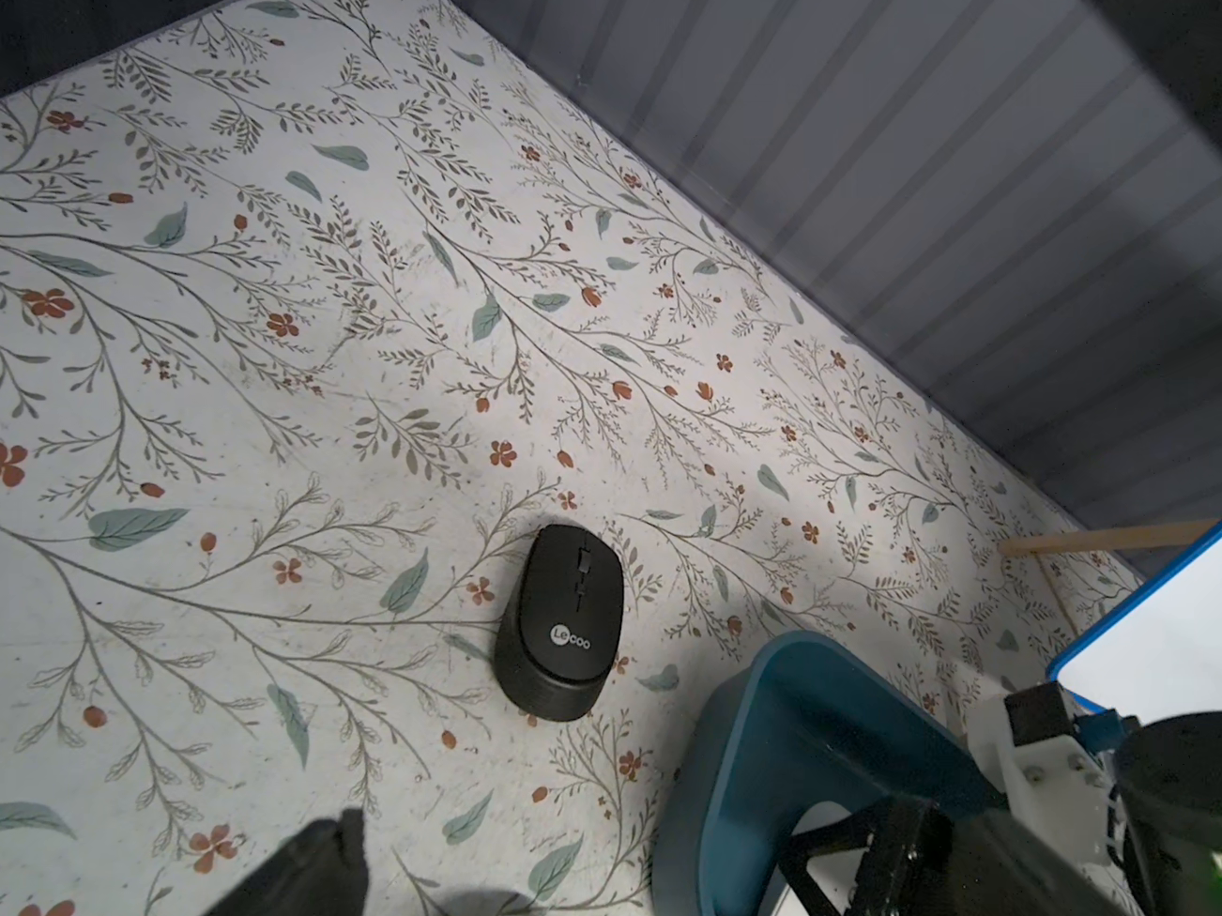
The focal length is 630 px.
[request] how far away is the black mouse from the camera in this shot
In metres, please.
[reply] Looks like 0.311 m.
[request] how far away is the teal storage box from the camera in this shot
In metres, please.
[reply] Looks like 0.389 m.
[request] Can the hand, opened 0.025 m, get around the black mouse?
[reply] No
[request] How big is the black mouse along its longest side? In metres, please.
[reply] Roughly 0.094 m.
[request] Estimate the true distance between the black mouse located at [562, 618] and the teal storage box located at [806, 735]. In metres, please.
[reply] Just about 0.179 m.
